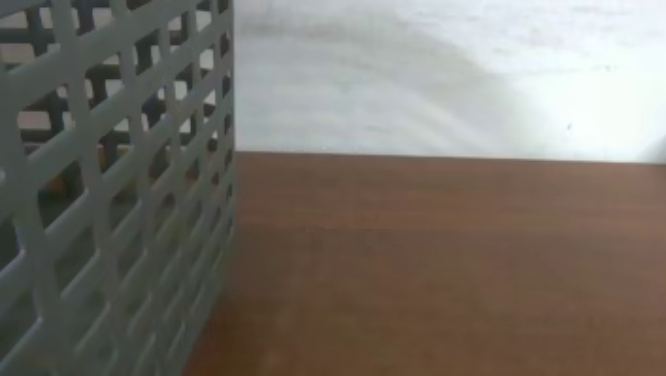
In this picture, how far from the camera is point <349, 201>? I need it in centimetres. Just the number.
54.0
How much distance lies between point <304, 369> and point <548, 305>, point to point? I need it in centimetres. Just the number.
16.8
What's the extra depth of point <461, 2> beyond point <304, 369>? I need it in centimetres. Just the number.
22.3
